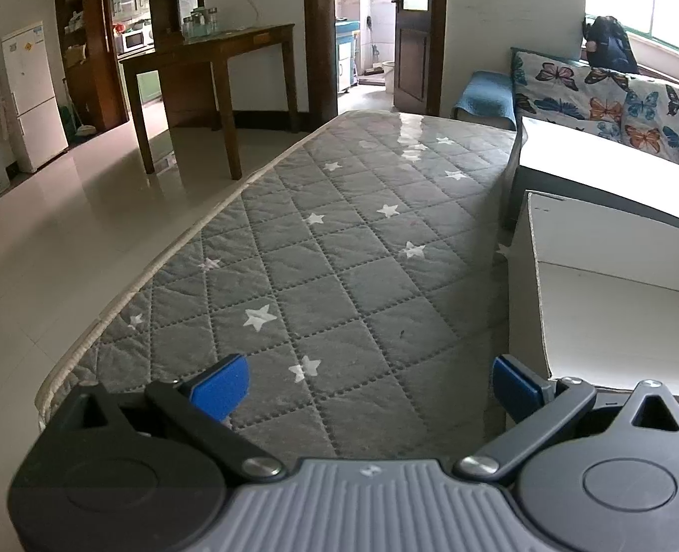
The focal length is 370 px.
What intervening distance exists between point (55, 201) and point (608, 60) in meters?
3.444

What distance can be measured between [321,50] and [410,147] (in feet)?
6.500

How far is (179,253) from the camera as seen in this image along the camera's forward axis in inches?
13.39

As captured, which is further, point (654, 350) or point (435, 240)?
point (435, 240)

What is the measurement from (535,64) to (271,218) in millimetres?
1745

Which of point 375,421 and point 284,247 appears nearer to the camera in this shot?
point 375,421

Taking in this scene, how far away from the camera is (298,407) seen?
21.6cm

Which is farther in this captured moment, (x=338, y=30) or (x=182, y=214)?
(x=338, y=30)

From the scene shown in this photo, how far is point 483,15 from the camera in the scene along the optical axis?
59.65 inches

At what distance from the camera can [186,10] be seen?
2.225 metres

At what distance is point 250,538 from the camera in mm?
43

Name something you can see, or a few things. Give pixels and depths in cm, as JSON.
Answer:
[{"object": "open white cardboard box", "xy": [638, 276], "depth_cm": 26.7}, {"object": "grey quilted table cover", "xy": [314, 256], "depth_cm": 32.4}, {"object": "dark closed box", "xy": [613, 176], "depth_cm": 29.2}]

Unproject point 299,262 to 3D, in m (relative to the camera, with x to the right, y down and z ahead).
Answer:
(-0.034, -0.012, 0.320)

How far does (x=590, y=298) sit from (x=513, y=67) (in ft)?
5.752

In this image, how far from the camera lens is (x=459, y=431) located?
19.5 centimetres

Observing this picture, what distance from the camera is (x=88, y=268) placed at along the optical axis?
1413 mm

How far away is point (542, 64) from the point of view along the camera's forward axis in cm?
139.6

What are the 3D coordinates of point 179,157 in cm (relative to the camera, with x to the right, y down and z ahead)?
(-108.5, -77.8, 224.7)
